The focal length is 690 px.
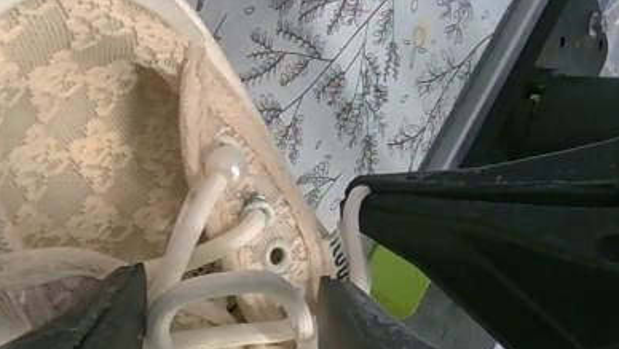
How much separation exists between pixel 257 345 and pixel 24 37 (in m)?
0.090

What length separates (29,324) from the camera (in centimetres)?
13.1

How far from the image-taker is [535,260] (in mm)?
187

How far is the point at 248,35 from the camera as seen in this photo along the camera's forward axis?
0.234 metres

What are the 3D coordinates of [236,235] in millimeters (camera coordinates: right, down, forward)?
(-18, 15, 164)

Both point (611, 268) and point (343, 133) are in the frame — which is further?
point (343, 133)

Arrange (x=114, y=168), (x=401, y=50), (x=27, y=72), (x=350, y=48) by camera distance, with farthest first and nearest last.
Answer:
(x=401, y=50) → (x=350, y=48) → (x=114, y=168) → (x=27, y=72)

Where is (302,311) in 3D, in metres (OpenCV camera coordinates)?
(-0.002, 0.036, 0.178)

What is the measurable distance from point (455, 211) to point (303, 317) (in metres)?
0.051

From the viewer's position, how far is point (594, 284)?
18.0 centimetres

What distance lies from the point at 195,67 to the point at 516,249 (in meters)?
0.098

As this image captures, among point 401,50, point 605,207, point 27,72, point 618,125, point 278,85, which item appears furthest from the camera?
point 618,125

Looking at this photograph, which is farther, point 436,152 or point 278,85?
point 436,152

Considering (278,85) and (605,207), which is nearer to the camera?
(605,207)

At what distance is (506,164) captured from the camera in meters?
0.196

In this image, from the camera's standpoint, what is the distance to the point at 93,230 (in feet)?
0.503

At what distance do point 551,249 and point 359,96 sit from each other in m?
0.126

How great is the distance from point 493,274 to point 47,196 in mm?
125

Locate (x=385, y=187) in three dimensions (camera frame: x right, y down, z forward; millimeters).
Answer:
(22, 4, 207)

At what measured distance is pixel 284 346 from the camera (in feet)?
0.574

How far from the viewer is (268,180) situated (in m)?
0.175

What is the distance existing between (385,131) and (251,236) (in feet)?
0.479

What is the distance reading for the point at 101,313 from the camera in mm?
113
